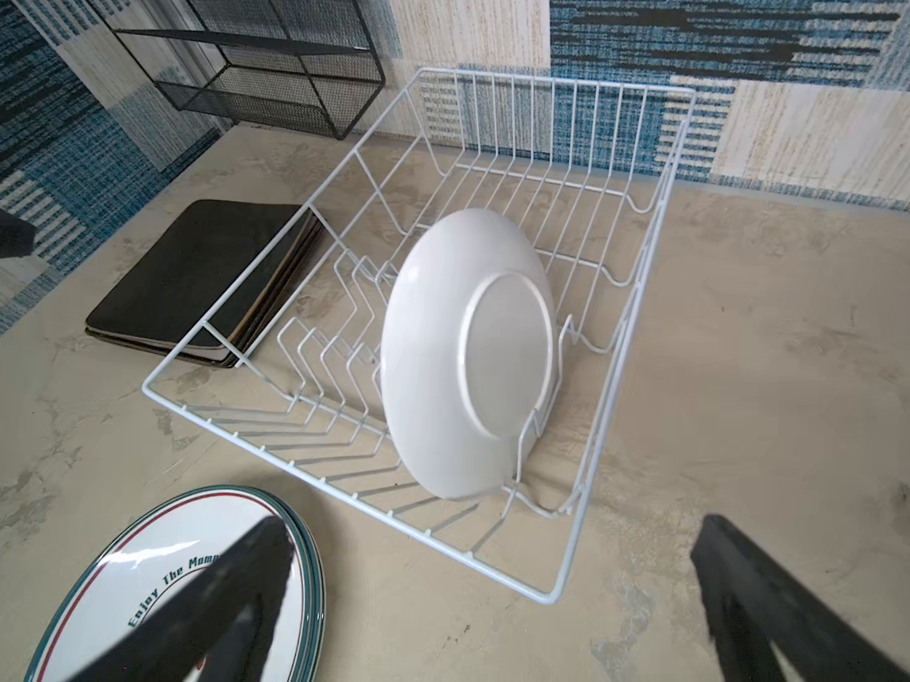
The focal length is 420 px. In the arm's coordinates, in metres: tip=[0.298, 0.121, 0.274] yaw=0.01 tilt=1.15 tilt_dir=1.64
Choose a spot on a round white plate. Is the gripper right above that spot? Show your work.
Round white plate: at (469, 318)
Spot straight below the gripper: (542, 625)
Offset right in the image: about -0.027 m
Offset up in the image: about 0.138 m
Image right, in the arm's axes = (cos(yaw), sin(yaw)) = (cos(0.01), sin(0.01)) = (1.000, 0.010)
Image up, in the arm's axes = (-sin(yaw), cos(yaw)) = (-0.010, 1.000)
Move = offset right * image right + offset up * image up = -0.027 * (1.000, 0.010) + 0.138 * (-0.010, 1.000) = (-0.028, 0.138) m
Target = tip + move = (0.298, 0.121) + (-0.028, 0.138) = (0.270, 0.259) m
Length of the move = sqrt((-0.028)^2 + 0.138^2) = 0.141 m
Lined up (within 0.02 m)? 0.141 >= 0.02, so no
